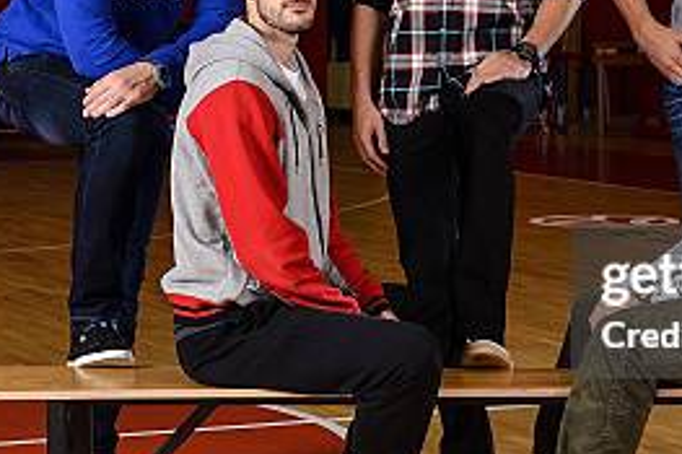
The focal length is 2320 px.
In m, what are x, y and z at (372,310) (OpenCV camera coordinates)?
(0.07, 0.18, 4.94)

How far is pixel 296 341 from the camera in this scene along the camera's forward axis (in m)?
4.63

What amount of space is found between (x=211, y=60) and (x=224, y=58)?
3 centimetres

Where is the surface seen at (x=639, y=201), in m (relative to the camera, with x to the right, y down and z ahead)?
(1.78, -0.15, 13.80)

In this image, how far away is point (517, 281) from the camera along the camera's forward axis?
32.5 feet

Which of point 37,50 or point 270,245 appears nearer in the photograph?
point 270,245

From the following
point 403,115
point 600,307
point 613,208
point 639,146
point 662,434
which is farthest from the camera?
point 639,146

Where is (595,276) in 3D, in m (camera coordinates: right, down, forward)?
(0.57, 0.11, 5.19)

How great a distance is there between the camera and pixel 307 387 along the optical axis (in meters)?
4.63

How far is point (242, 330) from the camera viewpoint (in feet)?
15.4

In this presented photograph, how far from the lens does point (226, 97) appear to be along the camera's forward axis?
4.61m

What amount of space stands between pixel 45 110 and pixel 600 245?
109 inches

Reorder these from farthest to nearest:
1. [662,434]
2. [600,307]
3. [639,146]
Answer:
[639,146], [662,434], [600,307]

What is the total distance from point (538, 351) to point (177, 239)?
336 centimetres

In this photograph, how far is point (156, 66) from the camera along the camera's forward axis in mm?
5243

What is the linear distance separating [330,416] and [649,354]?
2267mm

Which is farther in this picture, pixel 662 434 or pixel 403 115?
pixel 662 434

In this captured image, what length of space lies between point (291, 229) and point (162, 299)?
4.95m

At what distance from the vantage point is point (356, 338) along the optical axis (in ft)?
15.1

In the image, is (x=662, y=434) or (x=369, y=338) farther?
(x=662, y=434)

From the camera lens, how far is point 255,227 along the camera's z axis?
181 inches

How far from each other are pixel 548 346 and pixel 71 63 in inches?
125

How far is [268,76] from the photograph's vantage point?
468 cm
